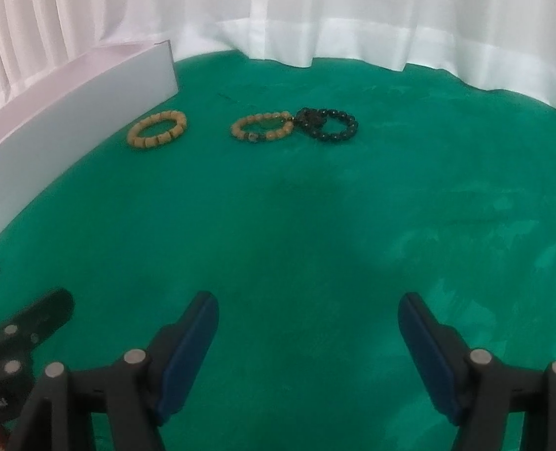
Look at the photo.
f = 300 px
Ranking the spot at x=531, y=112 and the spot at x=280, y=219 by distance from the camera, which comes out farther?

the spot at x=531, y=112

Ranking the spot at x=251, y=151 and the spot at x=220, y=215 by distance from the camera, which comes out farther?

the spot at x=251, y=151

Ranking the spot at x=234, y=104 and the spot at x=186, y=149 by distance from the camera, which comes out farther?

the spot at x=234, y=104

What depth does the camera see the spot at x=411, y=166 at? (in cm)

29.0 centimetres

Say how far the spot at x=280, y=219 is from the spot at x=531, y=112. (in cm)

49.7 centimetres

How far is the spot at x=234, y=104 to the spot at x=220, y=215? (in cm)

22.5 centimetres

